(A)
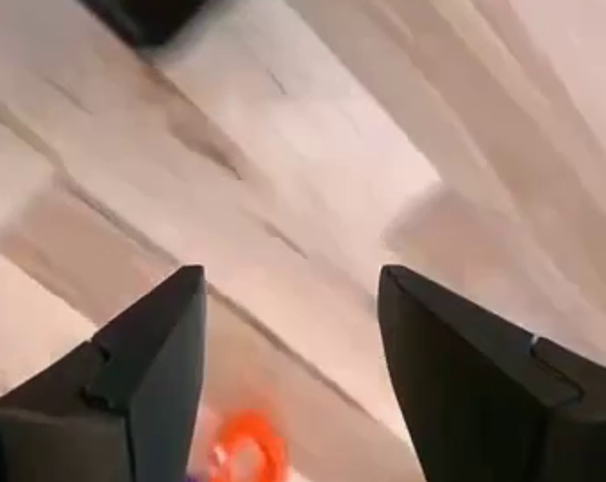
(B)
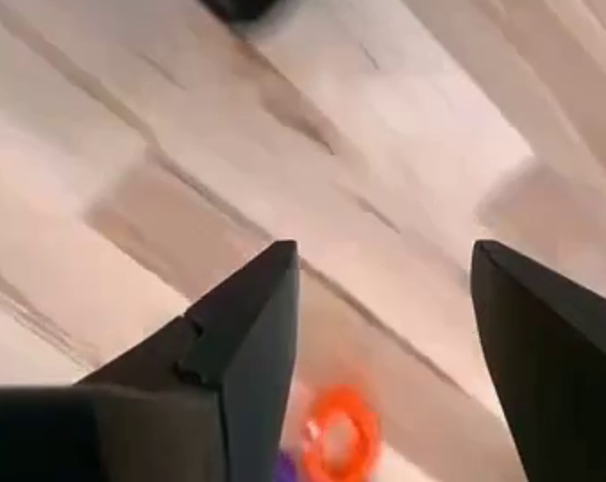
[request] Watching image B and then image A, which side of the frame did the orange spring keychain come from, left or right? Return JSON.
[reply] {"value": "right"}
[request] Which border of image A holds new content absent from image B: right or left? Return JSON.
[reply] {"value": "right"}
